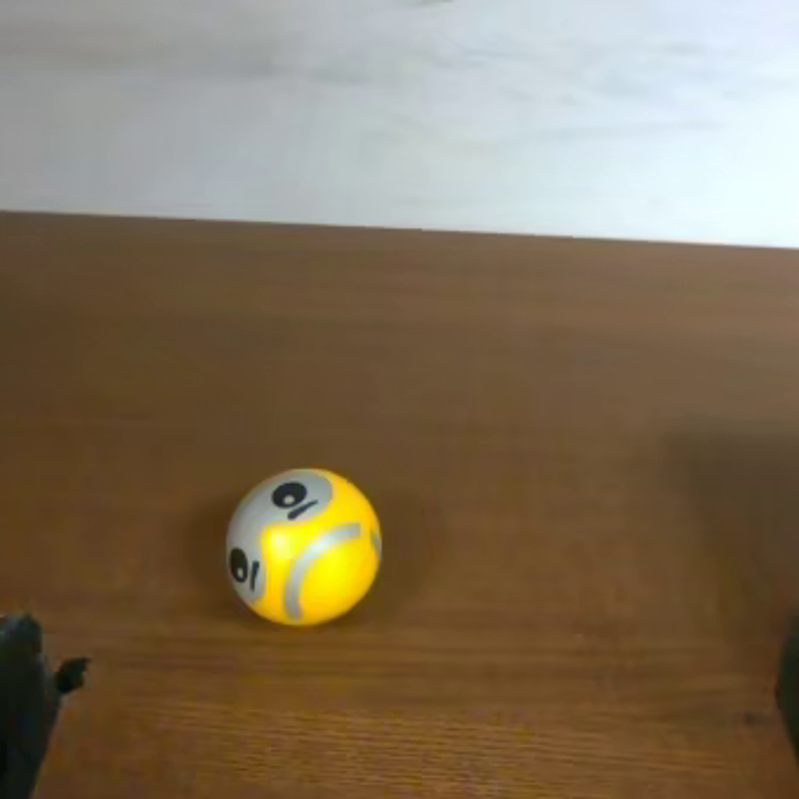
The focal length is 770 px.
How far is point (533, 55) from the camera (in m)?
0.549
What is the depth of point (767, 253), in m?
0.608
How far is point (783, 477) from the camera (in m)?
0.380
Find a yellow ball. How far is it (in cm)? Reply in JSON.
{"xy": [305, 531], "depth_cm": 26.8}
